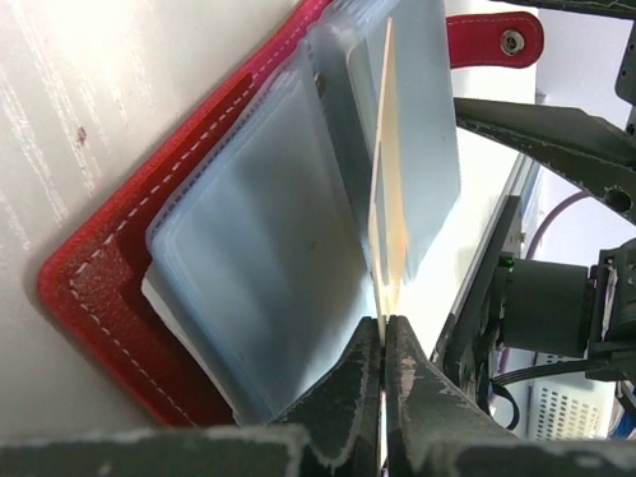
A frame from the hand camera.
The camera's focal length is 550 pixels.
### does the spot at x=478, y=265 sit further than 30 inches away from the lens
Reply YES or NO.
NO

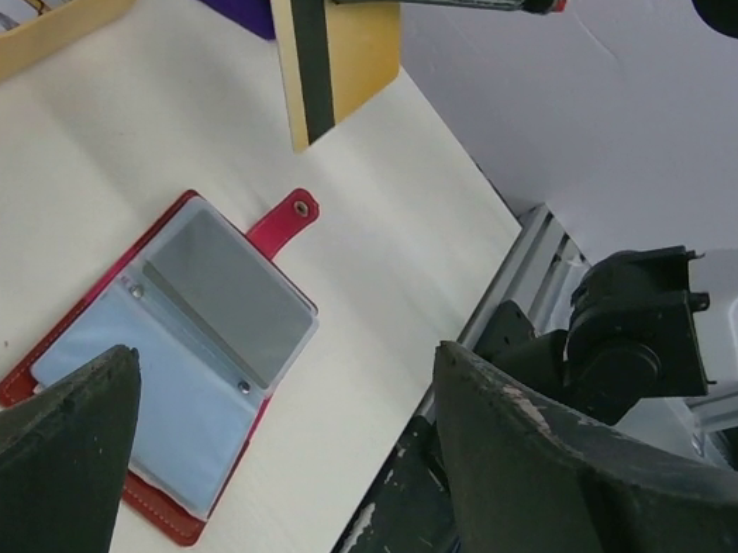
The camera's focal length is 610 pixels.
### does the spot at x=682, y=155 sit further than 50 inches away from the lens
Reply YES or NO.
NO

